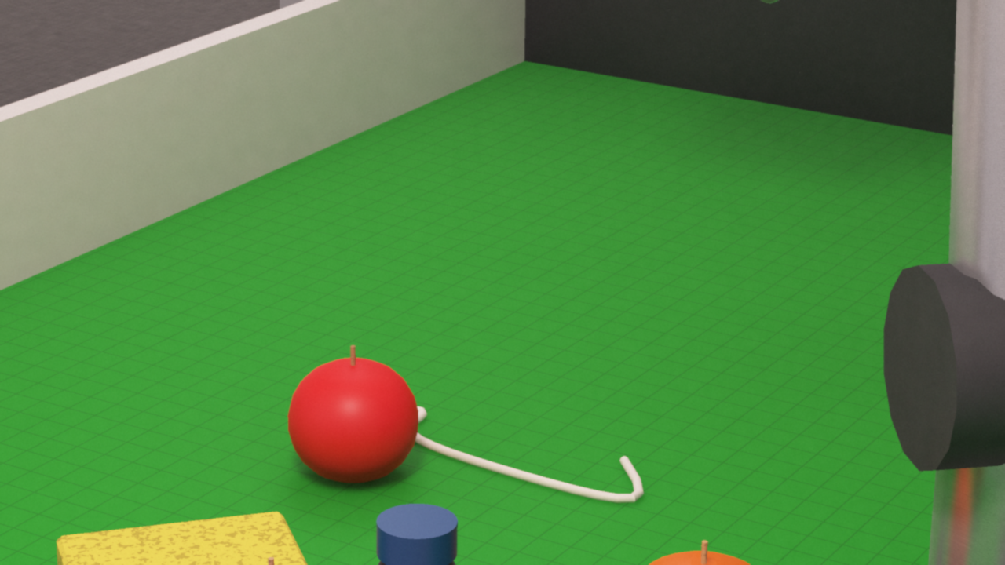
[INFO] the surface at (x=911, y=526) distance to camera: 1.28m
[INFO] the surface at (x=878, y=394) depth: 1.44m
[INFO] the surface at (x=926, y=505) / the surface at (x=68, y=538) distance: 0.44m
[INFO] the surface at (x=393, y=425)–the surface at (x=842, y=475) distance: 0.24m
[INFO] the surface at (x=926, y=505) depth value: 1.31m
